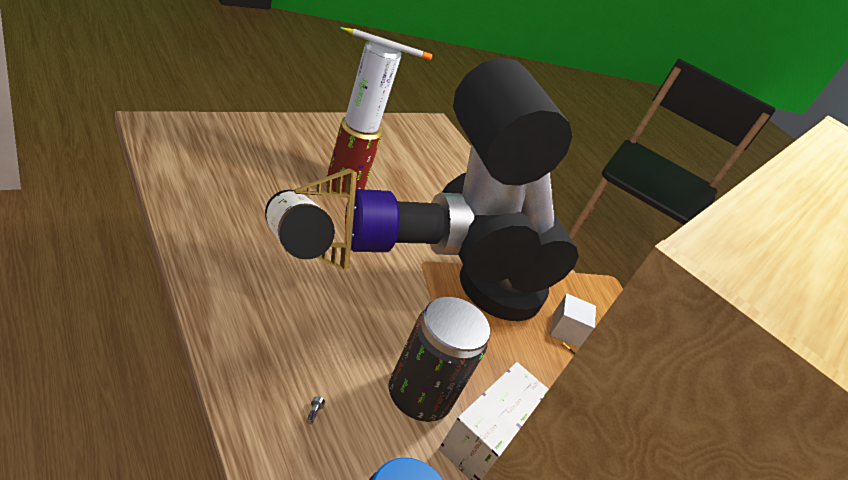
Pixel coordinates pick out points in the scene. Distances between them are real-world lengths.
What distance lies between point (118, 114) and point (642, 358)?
3.057 ft

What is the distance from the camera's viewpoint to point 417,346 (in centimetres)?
69.6

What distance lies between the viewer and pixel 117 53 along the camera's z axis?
2.85 metres

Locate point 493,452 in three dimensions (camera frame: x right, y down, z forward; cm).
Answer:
(7.5, 22.8, 67.6)

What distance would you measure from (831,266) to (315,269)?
64.8 centimetres

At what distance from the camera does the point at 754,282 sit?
337mm

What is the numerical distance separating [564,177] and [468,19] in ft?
4.64

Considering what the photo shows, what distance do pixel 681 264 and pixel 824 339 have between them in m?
0.08

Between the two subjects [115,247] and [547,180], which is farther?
[115,247]

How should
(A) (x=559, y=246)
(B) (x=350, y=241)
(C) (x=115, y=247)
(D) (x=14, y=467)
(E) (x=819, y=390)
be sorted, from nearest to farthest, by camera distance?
(E) (x=819, y=390) < (B) (x=350, y=241) < (A) (x=559, y=246) < (D) (x=14, y=467) < (C) (x=115, y=247)

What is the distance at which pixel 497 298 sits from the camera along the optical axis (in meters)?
0.91

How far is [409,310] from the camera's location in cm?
88.7

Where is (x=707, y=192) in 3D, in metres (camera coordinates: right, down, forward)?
(1.176, -0.197, 2.612)

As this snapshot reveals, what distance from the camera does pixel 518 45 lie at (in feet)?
14.06

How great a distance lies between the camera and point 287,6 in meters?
3.73

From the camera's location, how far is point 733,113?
2.51 metres

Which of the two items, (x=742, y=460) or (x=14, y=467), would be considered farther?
(x=14, y=467)

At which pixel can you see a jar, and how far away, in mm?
(439, 358), 679 mm

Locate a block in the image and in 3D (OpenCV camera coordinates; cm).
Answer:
(573, 320), at (21.6, 11.6, 91.1)
